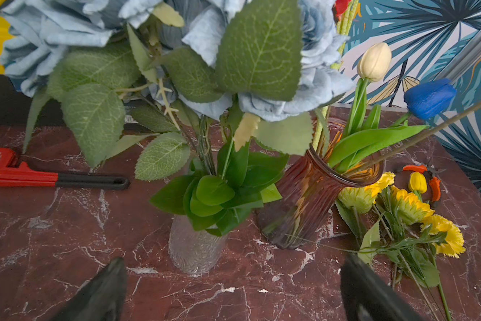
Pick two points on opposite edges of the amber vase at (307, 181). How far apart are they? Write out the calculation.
Actual size ≈ 7.6 cm
Opposite edges: (291, 165), (331, 206)
Size in pixels = sqrt((331 - 291)^2 + (206 - 165)^2) = 57 px
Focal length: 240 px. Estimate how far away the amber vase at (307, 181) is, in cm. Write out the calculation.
Depth = focal length * actual size / size in pixels = 240 * 7.6 / 57 = 32.0 cm
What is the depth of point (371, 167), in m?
0.298
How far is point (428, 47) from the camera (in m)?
0.682
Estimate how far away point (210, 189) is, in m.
0.219
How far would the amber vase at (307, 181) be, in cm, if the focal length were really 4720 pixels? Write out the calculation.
Depth = focal length * actual size / size in pixels = 4720 * 7.6 / 57 = 629.3 cm
